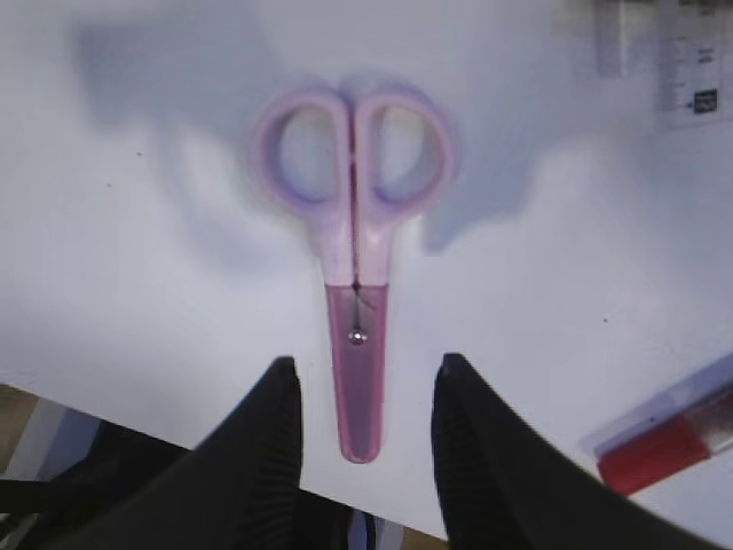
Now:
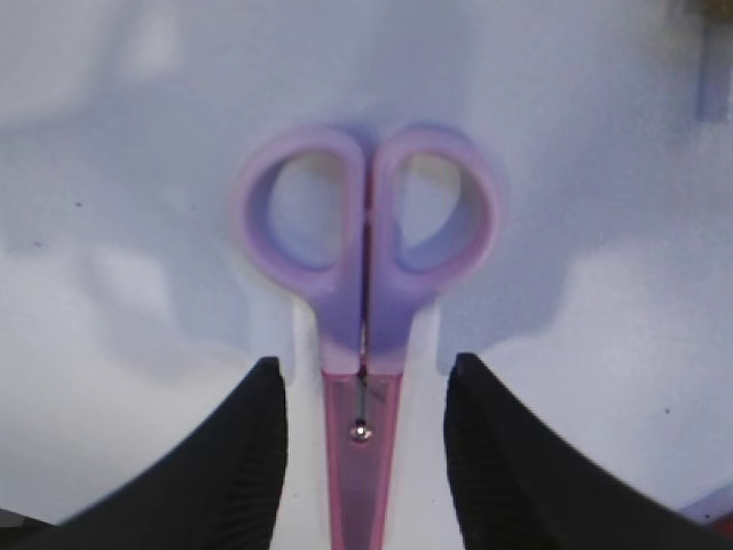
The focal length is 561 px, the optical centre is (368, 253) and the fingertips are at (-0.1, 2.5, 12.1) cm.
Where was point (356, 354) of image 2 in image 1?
[351, 269]
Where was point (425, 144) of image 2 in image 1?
[391, 100]
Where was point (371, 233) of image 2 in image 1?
[356, 171]
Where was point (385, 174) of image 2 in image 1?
[362, 125]
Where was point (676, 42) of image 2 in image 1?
[576, 14]
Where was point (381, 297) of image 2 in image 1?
[367, 223]
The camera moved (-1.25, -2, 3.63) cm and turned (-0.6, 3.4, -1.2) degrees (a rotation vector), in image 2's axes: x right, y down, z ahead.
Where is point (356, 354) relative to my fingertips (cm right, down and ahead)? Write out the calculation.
In image 1: (351, 269)
Lens distortion: small
With the camera's turn undone = (351, 269) rotated by (0.6, -3.4, 1.2) degrees = (317, 262)
Shift in y = 262 - 354 = -92 px
Pixels from centre = 262 - 253 = 9 px
Depth = (focal length * move down - pixels from centre * move ahead) / shift = (561 * (-2) - 9 * 3.63) / (-92) = (-1122 - 32.67) / (-92) = -1154.67 / (-92) = 12.6 cm
Right of the camera = (x - centre x) * depth / focal length = (356 - 368) * 12.6 / 561 = -0.3 cm
Down from the camera = (y - centre y) * depth / focal length = (354 - 253) * 12.6 / 561 = 2.3 cm
From the fingertips = (right, down, depth) - fingertips = (-0.3, 2.3, 12.6) - (-0.1, 2.5, 12.1) = (-0.2, -0.2, 0.5) cm
If I closed now, would that point be between the fingertips? yes
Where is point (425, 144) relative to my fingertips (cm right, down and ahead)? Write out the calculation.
In image 1: (391, 100)
Lens distortion: small
With the camera's turn undone = (391, 100) rotated by (0.6, -3.4, 1.2) degrees = (361, 94)
Shift in x = 361 - 425 = -64 px
Pixels from centre = 361 - 368 = -7 px
Depth = (focal length * move right - pixels from centre * move ahead) / shift = (561 * (-1.25) - (-7) * 3.63) / (-64) = (-701.25 - (-25.41)) / (-64) = -675.84 / (-64) = 10.6 cm
Right of the camera = (x - centre x) * depth / focal length = (425 - 368) * 10.6 / 561 = 1.1 cm
Down from the camera = (y - centre y) * depth / focal length = (144 - 253) * 10.6 / 561 = -2.1 cm
From the fingertips = (right, down, depth) - fingertips = (1.1, -2.1, 10.6) - (-0.1, 2.5, 12.1) = (1.2, -4.6, -1.5) cm
If I closed now, would that point be between the fingertips? no
